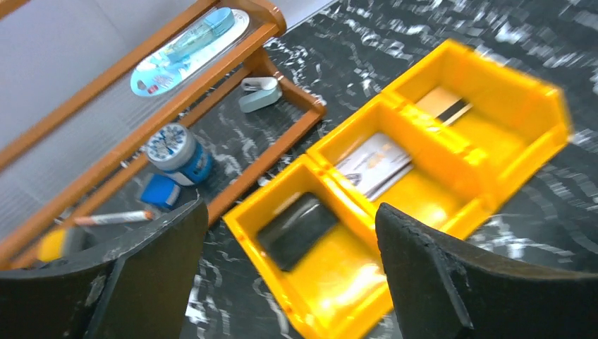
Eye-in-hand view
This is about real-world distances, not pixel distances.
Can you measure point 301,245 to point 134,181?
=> 0.295 m
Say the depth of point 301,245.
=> 0.371 m
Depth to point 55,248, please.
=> 0.420 m
